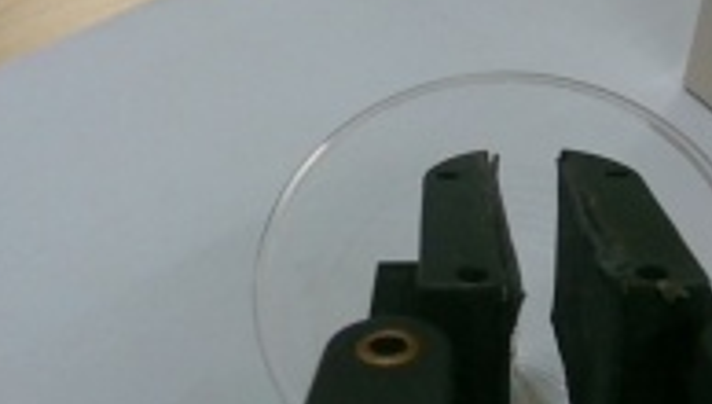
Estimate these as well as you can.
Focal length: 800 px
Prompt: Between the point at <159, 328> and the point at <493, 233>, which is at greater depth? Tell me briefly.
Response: That would be the point at <159, 328>.

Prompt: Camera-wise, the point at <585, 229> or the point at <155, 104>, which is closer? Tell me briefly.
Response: The point at <585, 229> is nearer the lens.

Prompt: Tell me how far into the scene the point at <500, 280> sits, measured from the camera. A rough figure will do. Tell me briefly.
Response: Approximately 79 mm.

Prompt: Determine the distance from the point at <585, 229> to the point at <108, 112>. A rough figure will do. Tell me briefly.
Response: Estimated: 216 mm.

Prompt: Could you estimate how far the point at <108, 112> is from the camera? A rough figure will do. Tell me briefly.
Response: About 273 mm.

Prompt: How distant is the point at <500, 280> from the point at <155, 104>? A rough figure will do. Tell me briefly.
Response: It's about 212 mm.

